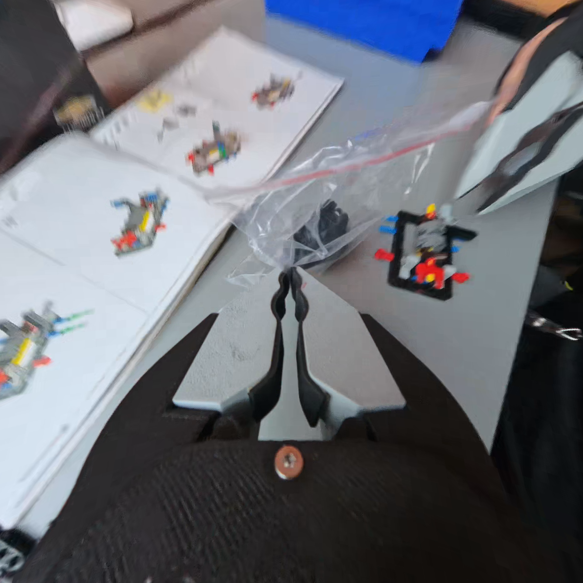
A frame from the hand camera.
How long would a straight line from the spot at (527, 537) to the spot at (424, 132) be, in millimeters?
453 mm.
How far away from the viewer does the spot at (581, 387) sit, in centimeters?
22.2 cm.
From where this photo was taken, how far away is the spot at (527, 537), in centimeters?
23.8 cm.
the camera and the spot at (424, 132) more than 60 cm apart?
No.
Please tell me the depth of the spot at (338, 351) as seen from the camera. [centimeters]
8.0 cm.
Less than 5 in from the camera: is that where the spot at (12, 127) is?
No.
